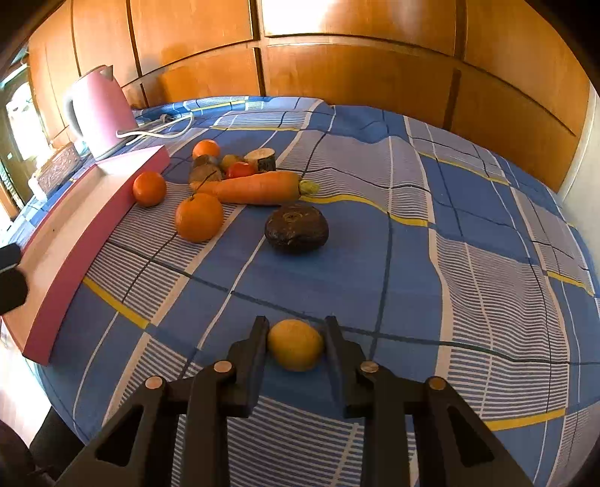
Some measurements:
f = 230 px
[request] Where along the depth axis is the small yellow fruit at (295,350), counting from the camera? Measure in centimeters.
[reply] 10.0 cm
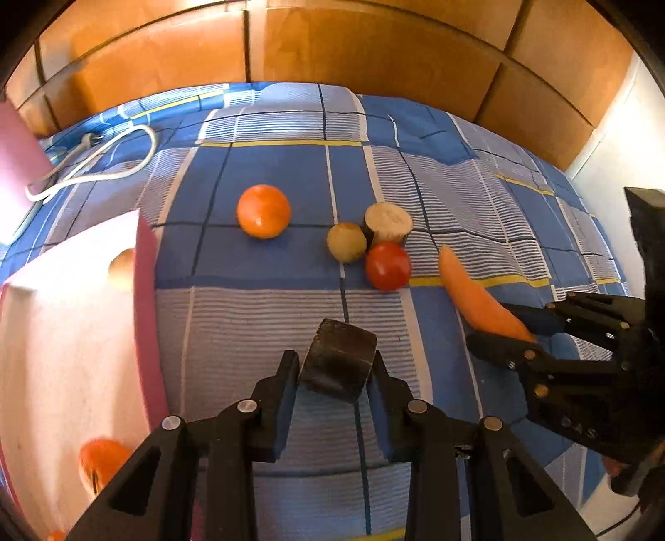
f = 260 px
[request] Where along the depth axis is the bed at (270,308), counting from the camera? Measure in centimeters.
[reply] 14.3 cm
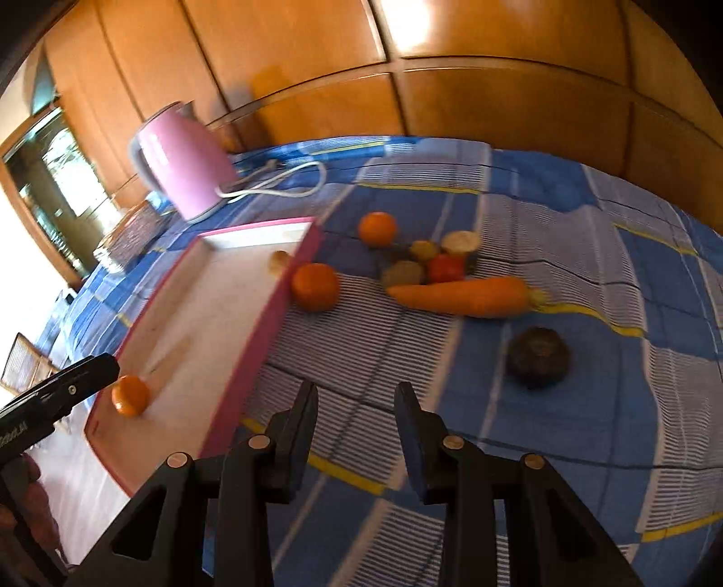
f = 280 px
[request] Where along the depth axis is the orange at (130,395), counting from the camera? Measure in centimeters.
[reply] 18.6 cm
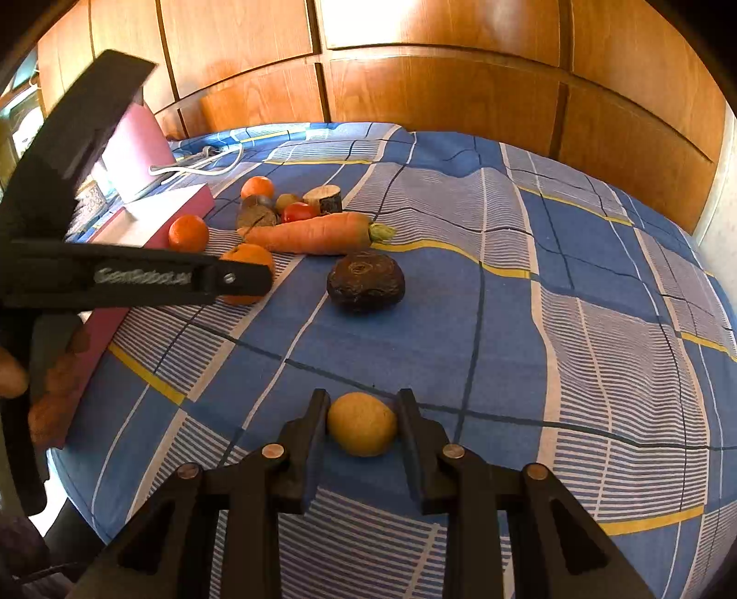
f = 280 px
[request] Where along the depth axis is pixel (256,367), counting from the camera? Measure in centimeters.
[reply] 13.9 cm
